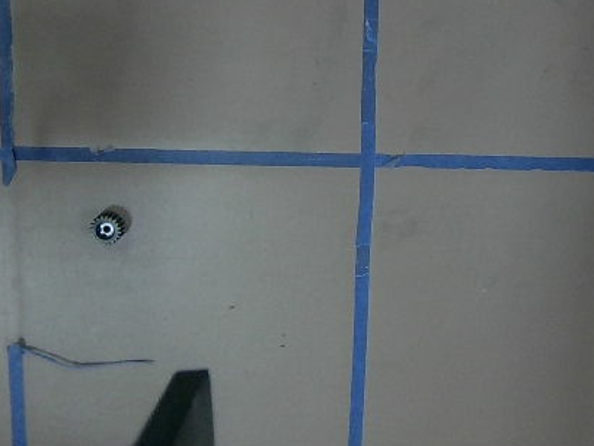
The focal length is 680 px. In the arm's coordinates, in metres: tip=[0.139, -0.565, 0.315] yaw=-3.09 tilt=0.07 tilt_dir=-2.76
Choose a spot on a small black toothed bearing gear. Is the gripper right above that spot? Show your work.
Small black toothed bearing gear: at (112, 223)
Spot straight below the gripper: (352, 178)
Error right in the image ≈ -0.167 m
Error up in the image ≈ -0.025 m
Image right, in the arm's axes = (cos(yaw), sin(yaw)) = (cos(-3.09), sin(-3.09)) = (-0.999, -0.052)
Image up, in the arm's axes = (-sin(yaw), cos(yaw)) = (0.052, -0.999)
Move = error right × image right + error up × image up = -0.167 × (-0.999, -0.052) + (-0.025) × (0.052, -0.999) = (0.166, 0.034) m
New position = tip + move = (0.139, -0.565) + (0.166, 0.034) = (0.305, -0.531) m
Distance to move = √(0.166² + 0.034²) = 0.169 m
Lined up (within 0.02 m)? 0.169 ≥ 0.02, so no
